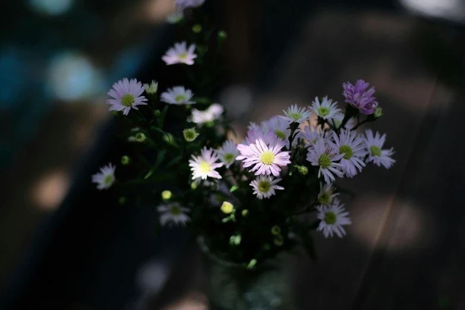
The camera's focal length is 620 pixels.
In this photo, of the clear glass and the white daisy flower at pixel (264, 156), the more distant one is the clear glass.
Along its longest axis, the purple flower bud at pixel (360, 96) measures 2.1 cm.
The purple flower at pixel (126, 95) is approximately 2.2 cm in width.
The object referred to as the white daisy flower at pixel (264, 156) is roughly 2.8 cm long.
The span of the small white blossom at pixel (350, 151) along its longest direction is 2.5 cm.
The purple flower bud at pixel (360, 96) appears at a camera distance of 34.0 cm.
